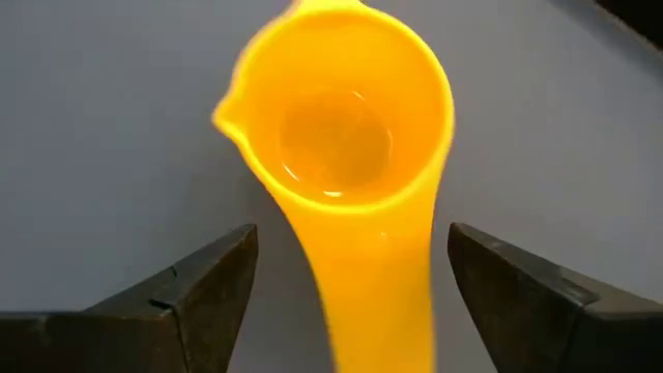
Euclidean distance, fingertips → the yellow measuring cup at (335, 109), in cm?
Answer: Around 5.1 cm to the yellow measuring cup at (335, 109).
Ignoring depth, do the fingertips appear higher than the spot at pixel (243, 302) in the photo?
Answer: Yes.
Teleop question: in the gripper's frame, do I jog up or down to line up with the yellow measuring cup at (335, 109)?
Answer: For pointing at the yellow measuring cup at (335, 109), the required vertical shift in the gripper frame is up.
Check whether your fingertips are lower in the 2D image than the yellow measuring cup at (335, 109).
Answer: Yes.
